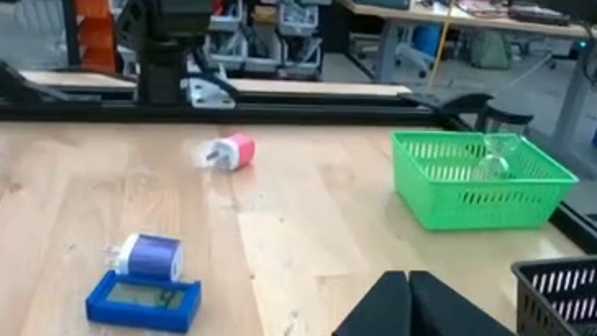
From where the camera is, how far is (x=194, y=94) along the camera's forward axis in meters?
0.67

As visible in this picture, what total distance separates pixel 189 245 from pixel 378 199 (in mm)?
192

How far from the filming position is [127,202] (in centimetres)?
47.6

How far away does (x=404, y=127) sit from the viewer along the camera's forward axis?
712 mm

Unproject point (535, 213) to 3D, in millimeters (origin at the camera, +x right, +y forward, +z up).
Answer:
(222, 473, -43)

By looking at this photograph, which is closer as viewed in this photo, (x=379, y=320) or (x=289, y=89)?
(x=379, y=320)

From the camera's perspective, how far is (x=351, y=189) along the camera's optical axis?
0.54 metres

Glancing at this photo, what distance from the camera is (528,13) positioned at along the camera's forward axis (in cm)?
252.6

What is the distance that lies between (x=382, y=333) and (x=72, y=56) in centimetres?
266.7

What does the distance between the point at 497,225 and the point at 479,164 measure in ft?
0.28

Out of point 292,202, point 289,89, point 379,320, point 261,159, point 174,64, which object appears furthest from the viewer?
point 289,89

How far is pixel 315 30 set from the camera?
228.3 centimetres

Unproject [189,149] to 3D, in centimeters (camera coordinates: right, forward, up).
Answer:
(-11.4, 58.3, 1.8)

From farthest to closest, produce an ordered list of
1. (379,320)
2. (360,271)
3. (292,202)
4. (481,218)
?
(292,202) > (481,218) > (360,271) > (379,320)

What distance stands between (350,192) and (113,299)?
0.841ft

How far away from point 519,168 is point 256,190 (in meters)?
0.27

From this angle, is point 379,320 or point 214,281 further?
point 214,281

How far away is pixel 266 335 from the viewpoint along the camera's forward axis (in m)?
0.34

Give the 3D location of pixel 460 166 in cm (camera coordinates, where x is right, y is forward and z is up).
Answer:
(17.4, 55.4, 0.1)

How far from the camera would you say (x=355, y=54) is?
401.3 centimetres

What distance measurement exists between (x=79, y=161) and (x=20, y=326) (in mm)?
233

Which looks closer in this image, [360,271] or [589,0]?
[589,0]

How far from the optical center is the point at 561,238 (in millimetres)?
472
